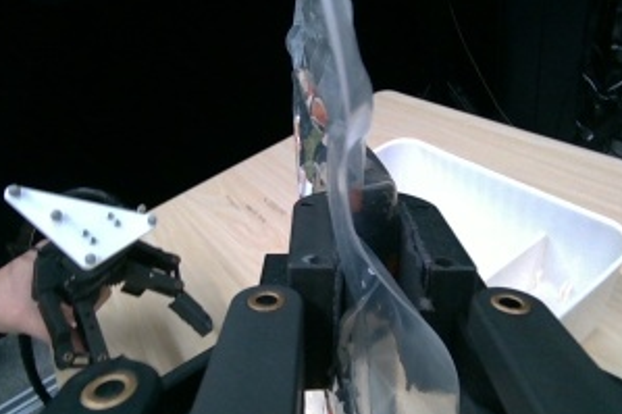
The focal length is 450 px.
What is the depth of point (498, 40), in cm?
146.3
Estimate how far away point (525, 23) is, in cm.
136.4
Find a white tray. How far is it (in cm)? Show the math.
Pixel: (550, 250)
Endpoints: (379, 147), (610, 289)
Apparent span = √((610 − 379)² + (289 − 147)²) = 271 px
Physical span ≈ 23.4 cm
Distance from the camera = focal length × physical span ÷ apparent span = 450 × 23.4 ÷ 271 = 38.9 cm
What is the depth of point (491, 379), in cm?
6.3
